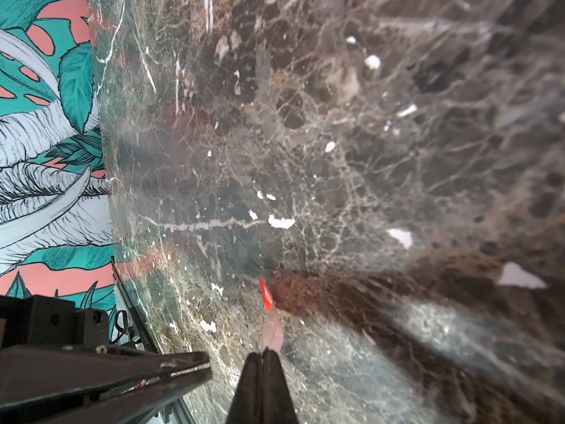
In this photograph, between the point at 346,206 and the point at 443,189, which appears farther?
the point at 346,206

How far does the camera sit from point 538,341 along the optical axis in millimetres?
67

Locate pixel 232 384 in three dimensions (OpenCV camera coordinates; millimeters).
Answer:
(-39, 125, 192)

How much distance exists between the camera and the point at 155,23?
212mm

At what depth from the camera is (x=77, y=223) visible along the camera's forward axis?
0.53 m

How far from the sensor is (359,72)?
90 mm

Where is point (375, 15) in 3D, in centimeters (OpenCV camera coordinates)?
(2.9, -5.9, 8.4)

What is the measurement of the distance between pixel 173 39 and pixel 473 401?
254 millimetres

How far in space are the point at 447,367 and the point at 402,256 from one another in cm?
3.3

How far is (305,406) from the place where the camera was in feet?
0.43

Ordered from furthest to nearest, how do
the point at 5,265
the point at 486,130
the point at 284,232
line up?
the point at 5,265, the point at 284,232, the point at 486,130

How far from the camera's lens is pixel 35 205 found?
0.47 meters

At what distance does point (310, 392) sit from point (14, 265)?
658mm

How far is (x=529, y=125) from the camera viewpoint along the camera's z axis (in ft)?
0.21

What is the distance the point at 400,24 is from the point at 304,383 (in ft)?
0.48

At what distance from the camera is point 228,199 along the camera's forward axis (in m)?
0.16

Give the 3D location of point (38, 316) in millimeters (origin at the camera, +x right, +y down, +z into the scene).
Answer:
(-125, 50, 118)

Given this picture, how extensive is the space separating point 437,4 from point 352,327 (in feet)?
0.33

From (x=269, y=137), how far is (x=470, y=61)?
79mm

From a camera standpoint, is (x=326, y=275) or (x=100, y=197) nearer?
(x=326, y=275)

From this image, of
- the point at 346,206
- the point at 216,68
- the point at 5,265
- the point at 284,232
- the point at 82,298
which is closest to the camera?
the point at 346,206

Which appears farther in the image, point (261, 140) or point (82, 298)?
point (82, 298)

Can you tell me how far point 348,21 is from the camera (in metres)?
0.09
